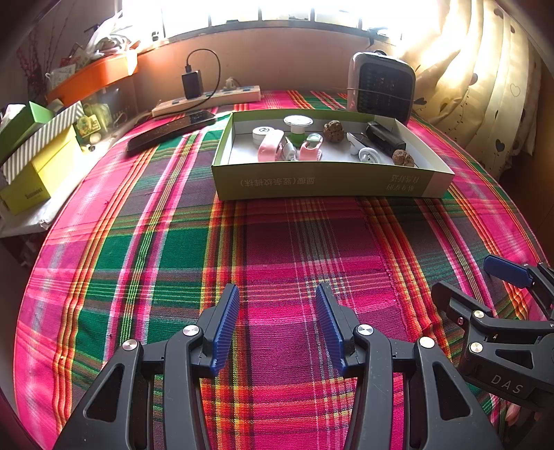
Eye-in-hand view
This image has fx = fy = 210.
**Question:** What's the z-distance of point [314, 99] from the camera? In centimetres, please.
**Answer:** Roughly 41.6 centimetres

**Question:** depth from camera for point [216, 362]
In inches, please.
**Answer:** Roughly 2.6 inches

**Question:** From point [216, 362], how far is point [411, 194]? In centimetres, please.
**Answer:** Roughly 21.2 centimetres

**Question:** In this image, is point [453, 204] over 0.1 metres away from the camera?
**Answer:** Yes

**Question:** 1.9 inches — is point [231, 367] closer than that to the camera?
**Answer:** No

